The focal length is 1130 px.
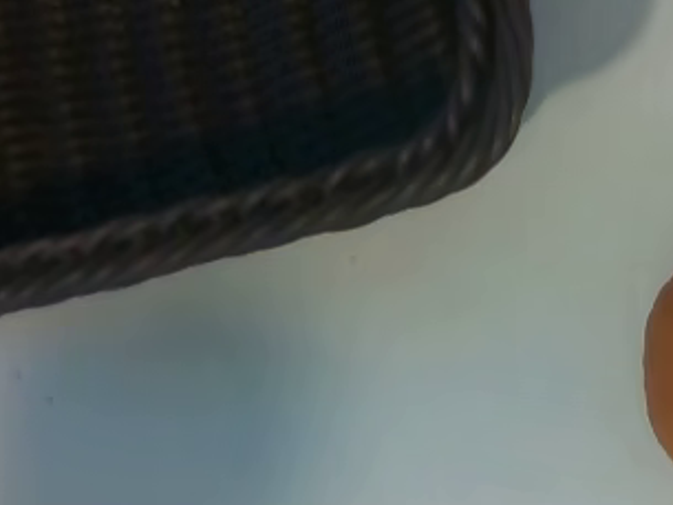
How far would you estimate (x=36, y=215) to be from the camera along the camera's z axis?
15.58 inches

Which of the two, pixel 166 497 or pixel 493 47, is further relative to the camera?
pixel 166 497

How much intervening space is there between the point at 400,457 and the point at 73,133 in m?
0.153

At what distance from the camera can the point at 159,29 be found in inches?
15.25

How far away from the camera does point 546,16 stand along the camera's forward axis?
0.374 m

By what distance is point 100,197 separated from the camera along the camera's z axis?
0.388 metres

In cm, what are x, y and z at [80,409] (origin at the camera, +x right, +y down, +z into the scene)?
(-9.2, 5.7, 42.6)

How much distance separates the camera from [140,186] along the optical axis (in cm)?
38.3

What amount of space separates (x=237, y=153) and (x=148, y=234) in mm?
56

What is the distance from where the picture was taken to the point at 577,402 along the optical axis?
1.181 ft

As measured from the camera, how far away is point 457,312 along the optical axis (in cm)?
37.9

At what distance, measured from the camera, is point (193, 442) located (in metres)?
0.409

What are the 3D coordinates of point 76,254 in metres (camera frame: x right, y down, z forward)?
(-0.072, 0.001, 0.333)

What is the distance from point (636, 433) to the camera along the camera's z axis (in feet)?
1.153

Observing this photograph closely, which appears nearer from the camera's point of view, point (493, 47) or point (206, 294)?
point (493, 47)

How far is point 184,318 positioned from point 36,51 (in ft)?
0.336

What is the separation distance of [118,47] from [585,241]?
0.168 metres

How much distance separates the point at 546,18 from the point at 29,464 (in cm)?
24.5

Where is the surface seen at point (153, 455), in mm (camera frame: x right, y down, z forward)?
(-65, 73, 414)

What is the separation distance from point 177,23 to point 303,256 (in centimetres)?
8.7
